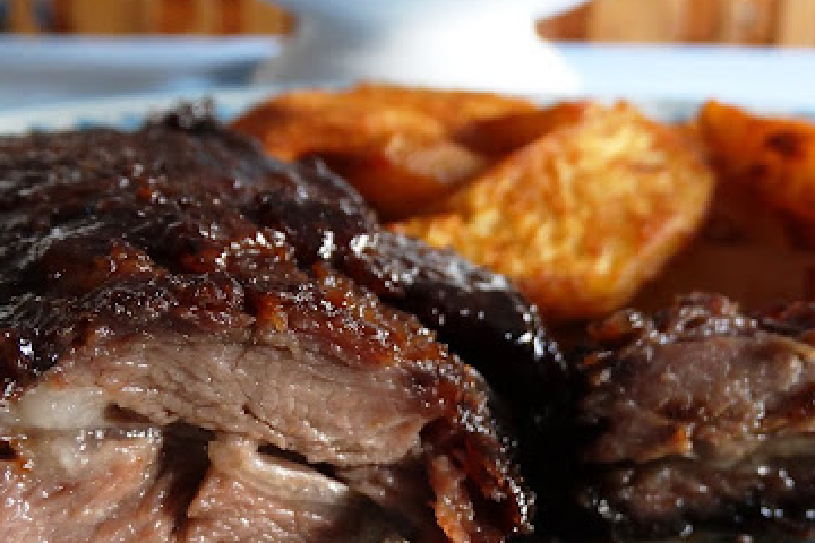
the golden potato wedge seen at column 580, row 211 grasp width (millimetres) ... 35
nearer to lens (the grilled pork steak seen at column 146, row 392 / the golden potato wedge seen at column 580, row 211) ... grilled pork steak
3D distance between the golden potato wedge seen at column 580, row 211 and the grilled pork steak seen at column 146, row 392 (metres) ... 0.105
